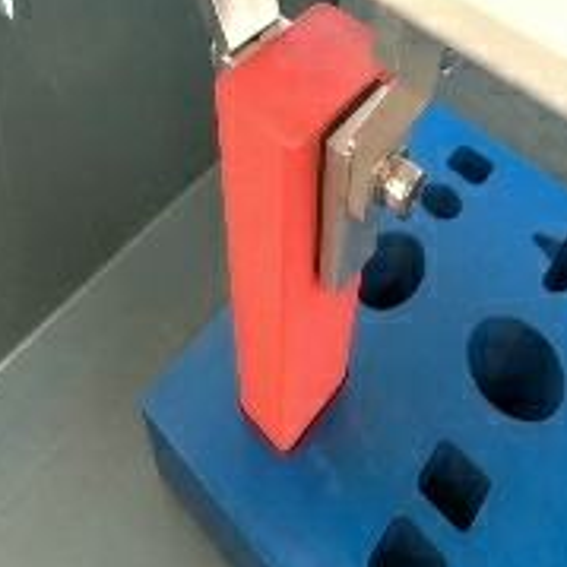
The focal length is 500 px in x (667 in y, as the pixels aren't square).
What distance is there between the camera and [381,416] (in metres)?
0.203

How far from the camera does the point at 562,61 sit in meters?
0.068

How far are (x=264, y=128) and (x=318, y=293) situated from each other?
0.050 meters

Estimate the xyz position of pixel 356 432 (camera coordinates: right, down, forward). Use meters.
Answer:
(0.030, 0.045, 0.199)

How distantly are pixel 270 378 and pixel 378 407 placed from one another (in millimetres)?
61

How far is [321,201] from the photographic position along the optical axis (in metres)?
0.127

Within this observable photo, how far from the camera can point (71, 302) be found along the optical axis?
11.36 inches

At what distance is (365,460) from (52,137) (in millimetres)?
203

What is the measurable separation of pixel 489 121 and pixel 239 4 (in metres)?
0.280

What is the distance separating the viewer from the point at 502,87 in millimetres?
348

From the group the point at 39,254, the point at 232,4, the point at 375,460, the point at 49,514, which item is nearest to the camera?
the point at 232,4

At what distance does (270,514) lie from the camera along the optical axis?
180 mm

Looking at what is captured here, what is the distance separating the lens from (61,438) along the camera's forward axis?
0.803ft

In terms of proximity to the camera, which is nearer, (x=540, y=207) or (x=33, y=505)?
(x=33, y=505)

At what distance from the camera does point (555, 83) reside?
71mm

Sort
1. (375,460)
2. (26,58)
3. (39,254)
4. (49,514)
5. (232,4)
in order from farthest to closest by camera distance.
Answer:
1. (39,254)
2. (26,58)
3. (49,514)
4. (375,460)
5. (232,4)

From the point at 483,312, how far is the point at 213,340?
0.126 meters

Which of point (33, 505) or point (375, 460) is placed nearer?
point (375, 460)

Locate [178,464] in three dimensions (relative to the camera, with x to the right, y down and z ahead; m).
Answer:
(-0.043, 0.056, 0.199)

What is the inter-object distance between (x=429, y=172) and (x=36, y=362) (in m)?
0.232

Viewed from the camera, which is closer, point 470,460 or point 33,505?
point 470,460

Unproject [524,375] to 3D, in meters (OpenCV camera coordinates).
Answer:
(0.119, 0.034, 0.243)

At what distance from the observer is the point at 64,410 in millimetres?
253
